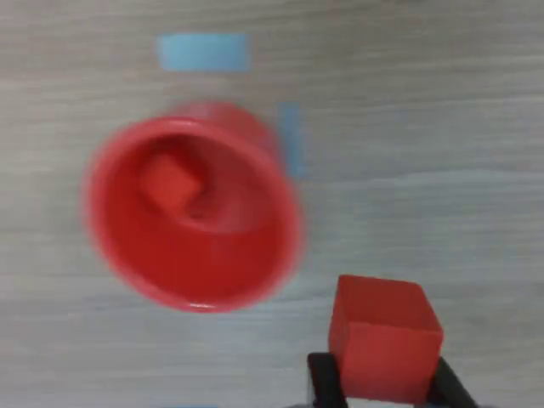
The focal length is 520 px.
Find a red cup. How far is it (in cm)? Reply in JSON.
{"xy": [193, 214], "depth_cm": 29.8}
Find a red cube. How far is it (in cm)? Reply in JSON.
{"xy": [386, 335], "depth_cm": 13.6}
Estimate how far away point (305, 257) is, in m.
0.318
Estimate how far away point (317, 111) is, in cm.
27.9
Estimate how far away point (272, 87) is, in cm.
27.5
